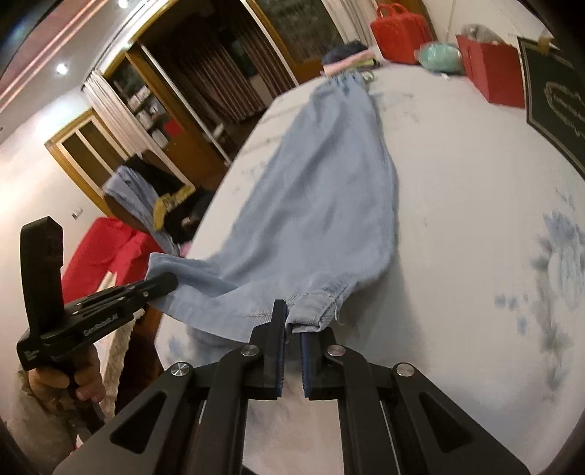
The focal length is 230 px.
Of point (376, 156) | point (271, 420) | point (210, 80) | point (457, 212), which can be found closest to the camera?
point (271, 420)

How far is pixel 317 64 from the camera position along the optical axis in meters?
1.606

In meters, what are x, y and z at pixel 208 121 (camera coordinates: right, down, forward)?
(-1.646, -2.552, 3.879)

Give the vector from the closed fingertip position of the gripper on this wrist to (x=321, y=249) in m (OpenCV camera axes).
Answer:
(0.031, -0.034, 0.097)

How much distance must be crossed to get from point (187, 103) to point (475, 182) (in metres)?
2.993

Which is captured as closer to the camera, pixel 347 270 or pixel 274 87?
pixel 347 270

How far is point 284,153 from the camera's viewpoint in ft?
1.301

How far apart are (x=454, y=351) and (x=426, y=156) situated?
24.7 cm

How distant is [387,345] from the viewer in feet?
0.496

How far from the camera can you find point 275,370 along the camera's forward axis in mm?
73

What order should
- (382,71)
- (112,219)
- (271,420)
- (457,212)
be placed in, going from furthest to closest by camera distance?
1. (112,219)
2. (382,71)
3. (457,212)
4. (271,420)

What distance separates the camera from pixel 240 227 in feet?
1.052

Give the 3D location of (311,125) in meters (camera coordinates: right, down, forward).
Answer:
(0.046, -0.252, 0.420)

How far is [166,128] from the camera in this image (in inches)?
93.43

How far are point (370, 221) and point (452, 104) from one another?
1.191 ft

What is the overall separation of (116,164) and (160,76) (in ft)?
4.337

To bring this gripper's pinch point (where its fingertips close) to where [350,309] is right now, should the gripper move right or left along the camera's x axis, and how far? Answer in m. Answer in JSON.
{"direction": "right", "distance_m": 0.052}

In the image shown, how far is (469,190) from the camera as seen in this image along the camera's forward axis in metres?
0.187

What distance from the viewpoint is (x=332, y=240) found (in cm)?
22.8

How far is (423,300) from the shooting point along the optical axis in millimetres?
157

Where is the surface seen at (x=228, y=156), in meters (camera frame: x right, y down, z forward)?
(-0.853, -1.265, 2.899)

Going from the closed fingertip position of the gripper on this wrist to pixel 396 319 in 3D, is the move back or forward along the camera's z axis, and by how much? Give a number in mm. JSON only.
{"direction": "forward", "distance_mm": 31}

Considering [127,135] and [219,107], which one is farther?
[219,107]

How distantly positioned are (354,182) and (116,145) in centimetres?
344.8

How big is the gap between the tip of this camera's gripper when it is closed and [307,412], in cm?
10.0

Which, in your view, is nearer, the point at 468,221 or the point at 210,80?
the point at 468,221

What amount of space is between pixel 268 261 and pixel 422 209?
180 millimetres
